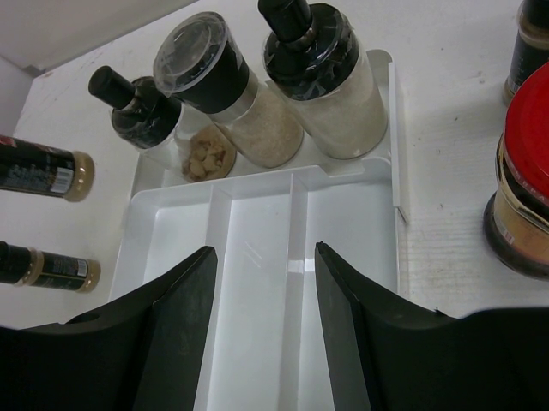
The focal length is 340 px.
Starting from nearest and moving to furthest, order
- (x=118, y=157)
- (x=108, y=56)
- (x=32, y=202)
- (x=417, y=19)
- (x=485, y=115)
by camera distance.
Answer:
(x=485, y=115) < (x=417, y=19) < (x=118, y=157) < (x=32, y=202) < (x=108, y=56)

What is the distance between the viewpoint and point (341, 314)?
8.6cm

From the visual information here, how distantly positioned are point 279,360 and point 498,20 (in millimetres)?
318

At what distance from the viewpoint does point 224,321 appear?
293 millimetres

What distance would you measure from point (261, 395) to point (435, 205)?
0.20m

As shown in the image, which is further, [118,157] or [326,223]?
[118,157]

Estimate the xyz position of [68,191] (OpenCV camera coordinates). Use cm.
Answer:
(-15.4, -1.3, 24.8)

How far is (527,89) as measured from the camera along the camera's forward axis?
118 millimetres

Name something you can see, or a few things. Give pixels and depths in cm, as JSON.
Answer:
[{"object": "red-capped jar", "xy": [523, 163], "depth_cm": 11.2}, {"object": "wide black-capped shaker", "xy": [322, 60], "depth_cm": 19.6}]

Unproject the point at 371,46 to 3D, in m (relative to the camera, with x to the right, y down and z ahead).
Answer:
(0.091, -0.155, 0.319)

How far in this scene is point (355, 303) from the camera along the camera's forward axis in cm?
8.2

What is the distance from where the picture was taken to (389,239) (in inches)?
9.85

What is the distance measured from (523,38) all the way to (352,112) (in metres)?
0.10

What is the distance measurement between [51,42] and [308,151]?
0.61 metres

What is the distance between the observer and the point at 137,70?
502 mm

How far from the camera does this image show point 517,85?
223mm

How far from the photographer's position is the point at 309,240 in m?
0.28
